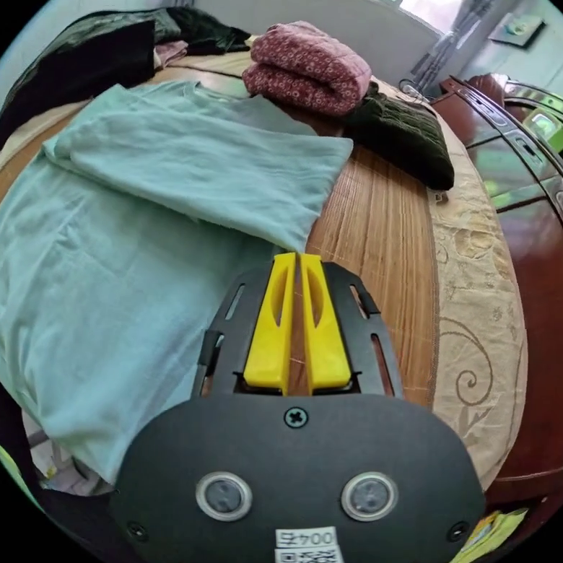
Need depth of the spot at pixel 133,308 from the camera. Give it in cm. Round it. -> approx. 18 centimetres
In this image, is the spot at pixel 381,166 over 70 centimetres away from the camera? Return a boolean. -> false
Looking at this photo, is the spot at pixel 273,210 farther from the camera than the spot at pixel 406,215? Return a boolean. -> false
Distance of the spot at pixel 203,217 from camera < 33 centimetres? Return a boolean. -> true
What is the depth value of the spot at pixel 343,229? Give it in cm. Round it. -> approx. 28 centimetres
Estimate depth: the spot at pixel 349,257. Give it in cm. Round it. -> approx. 27 centimetres
